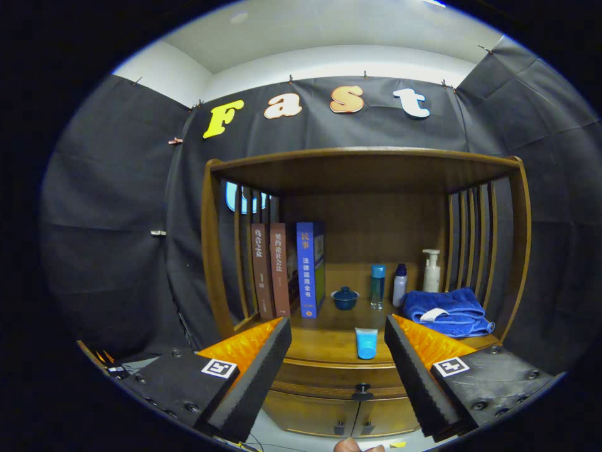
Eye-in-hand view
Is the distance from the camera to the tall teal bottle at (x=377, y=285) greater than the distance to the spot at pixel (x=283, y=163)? yes
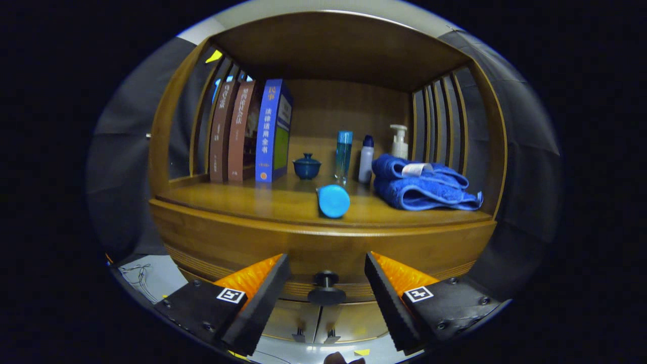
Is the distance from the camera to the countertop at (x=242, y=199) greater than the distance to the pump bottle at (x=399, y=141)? no
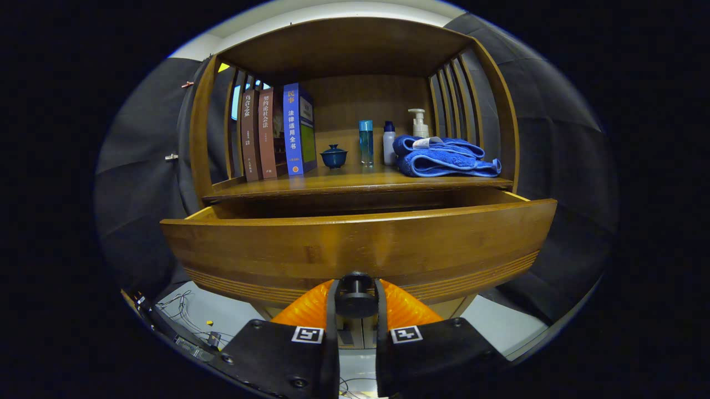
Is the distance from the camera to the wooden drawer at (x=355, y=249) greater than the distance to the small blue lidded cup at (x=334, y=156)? no
